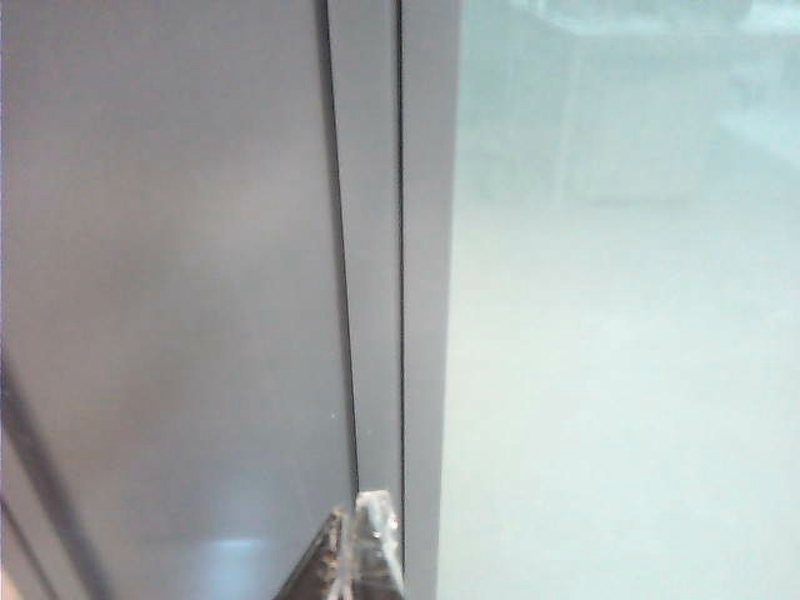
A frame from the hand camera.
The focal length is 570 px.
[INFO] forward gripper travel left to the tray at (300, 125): No tray in this image.
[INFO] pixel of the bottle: Not visible.
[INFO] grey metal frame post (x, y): (376, 250)
